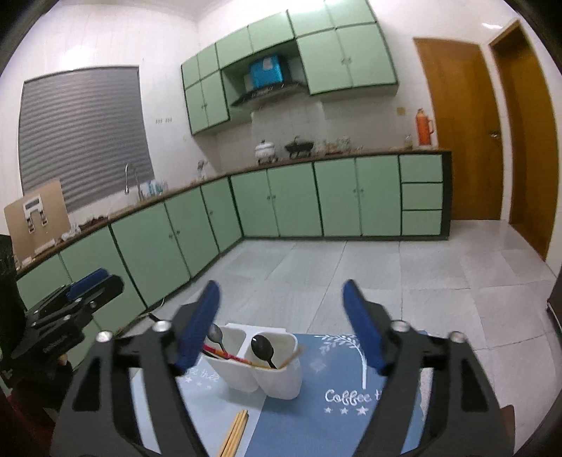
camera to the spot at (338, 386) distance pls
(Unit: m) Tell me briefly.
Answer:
It's about 0.29 meters away.
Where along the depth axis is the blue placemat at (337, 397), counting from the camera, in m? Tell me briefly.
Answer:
Roughly 0.27 meters from the viewpoint.
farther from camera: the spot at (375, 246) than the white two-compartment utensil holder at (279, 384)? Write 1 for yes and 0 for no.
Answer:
1
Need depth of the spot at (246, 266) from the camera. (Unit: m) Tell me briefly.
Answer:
1.88 meters from the camera.
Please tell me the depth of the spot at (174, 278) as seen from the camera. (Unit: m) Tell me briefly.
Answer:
About 1.57 meters from the camera.
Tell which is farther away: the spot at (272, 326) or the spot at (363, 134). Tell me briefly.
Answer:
Farther: the spot at (363, 134)
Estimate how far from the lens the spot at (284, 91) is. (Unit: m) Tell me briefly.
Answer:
Maybe 1.81 meters.
